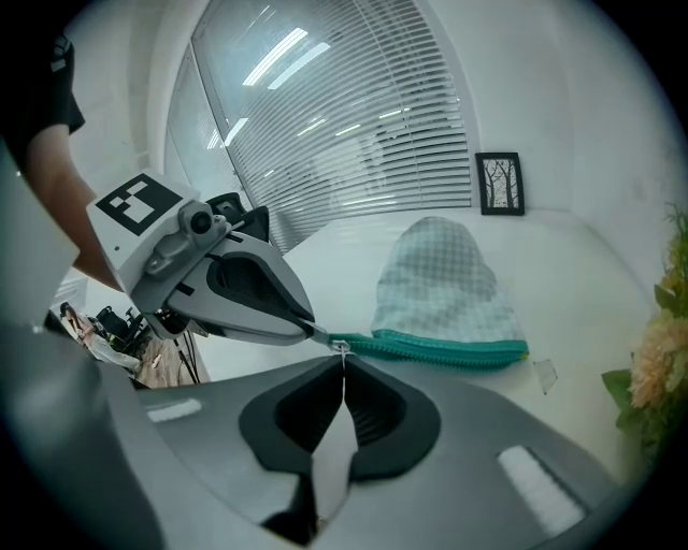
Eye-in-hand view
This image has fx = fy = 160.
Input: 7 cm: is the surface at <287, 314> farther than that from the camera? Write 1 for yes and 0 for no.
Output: 1
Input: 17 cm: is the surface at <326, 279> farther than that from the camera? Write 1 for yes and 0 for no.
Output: 1
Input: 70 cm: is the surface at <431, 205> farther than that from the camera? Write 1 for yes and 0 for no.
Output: 0
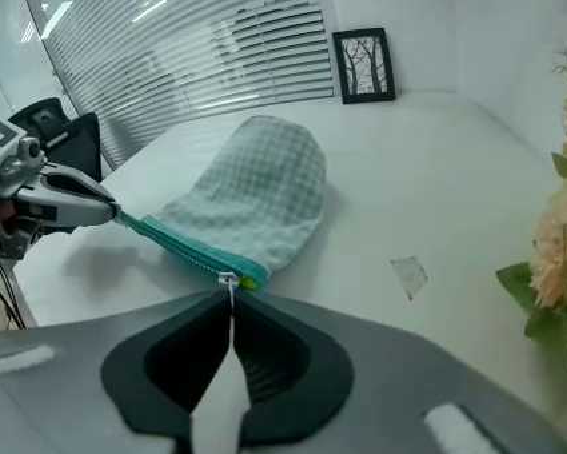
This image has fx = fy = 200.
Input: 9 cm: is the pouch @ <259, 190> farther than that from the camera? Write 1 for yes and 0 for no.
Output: 1
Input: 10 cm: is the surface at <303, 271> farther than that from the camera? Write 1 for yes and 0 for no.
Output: 1
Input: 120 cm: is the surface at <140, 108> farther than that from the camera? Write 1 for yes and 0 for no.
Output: 0
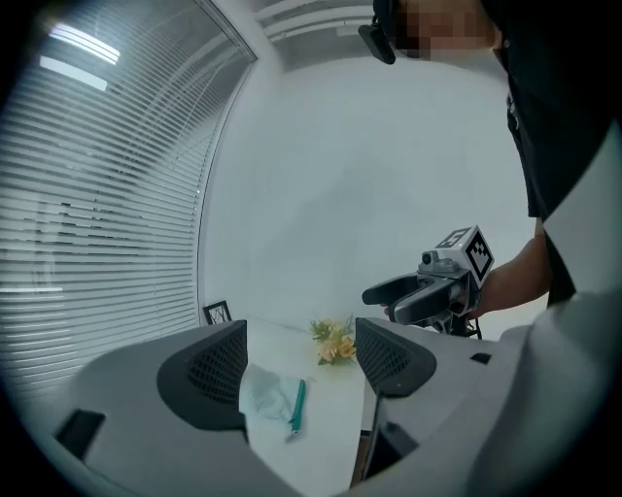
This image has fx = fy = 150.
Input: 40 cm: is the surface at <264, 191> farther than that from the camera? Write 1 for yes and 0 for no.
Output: 1
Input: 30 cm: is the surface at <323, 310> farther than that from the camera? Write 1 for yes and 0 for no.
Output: 1
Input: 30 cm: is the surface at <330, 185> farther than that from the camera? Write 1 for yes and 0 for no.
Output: 1
